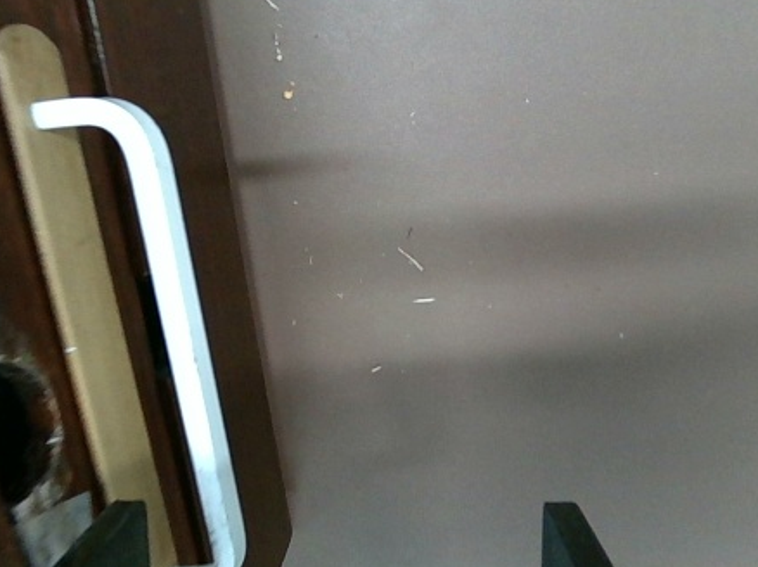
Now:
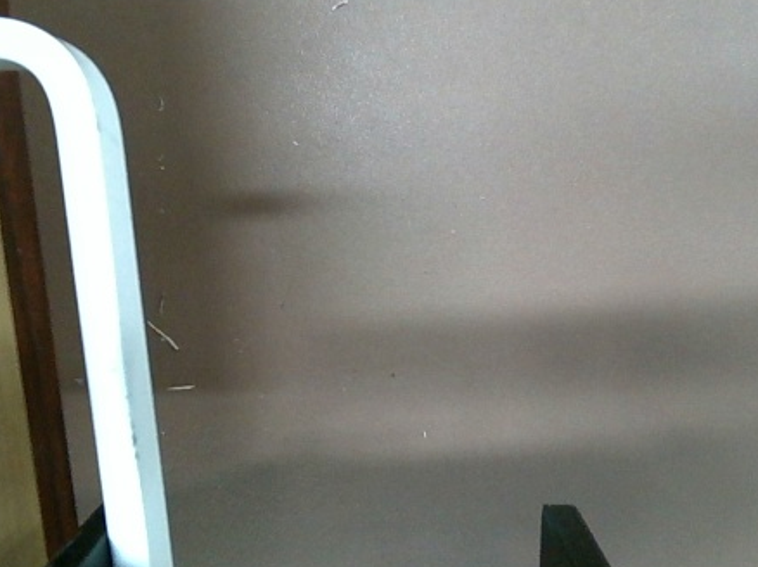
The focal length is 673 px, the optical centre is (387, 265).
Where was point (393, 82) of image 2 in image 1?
[617, 46]
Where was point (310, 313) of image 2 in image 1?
[536, 240]
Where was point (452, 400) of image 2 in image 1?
[649, 309]
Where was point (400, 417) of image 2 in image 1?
[605, 323]
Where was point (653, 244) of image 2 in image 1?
out of view
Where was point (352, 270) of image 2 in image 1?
[573, 205]
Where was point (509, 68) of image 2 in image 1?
[719, 33]
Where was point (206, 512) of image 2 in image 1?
[443, 398]
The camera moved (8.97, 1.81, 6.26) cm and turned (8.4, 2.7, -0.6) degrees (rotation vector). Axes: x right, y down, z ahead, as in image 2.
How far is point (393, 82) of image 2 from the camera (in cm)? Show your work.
In image 1: (617, 46)
Lens distortion: small
Corrected for the turn = (617, 46) rotated by (-8.4, -2.7, 0.6) degrees = (576, 155)
Shift in x = 576 − 393 = 183 px
Pixels from centre = 576 − 387 = 189 px
Depth = (focal length × move right − pixels from centre × move ahead) ÷ shift = (673 × 8.97 − 189 × 6.26) ÷ 183 = (6036.81 − 1183.14) ÷ 183 = 4853.67 ÷ 183 = 26.5 cm
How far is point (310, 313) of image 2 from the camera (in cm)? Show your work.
In image 1: (536, 240)
Lens distortion: small
Corrected for the turn = (536, 240) rotated by (-8.4, -2.7, 0.6) degrees = (503, 340)
Shift in x = 503 − 310 = 193 px
Pixels from centre = 503 − 387 = 116 px
Depth = (focal length × move right − pixels from centre × move ahead) ÷ shift = (673 × 8.97 − 116 × 6.26) ÷ 193 = (6036.81 − 726.16) ÷ 193 = 5310.65 ÷ 193 = 27.5 cm
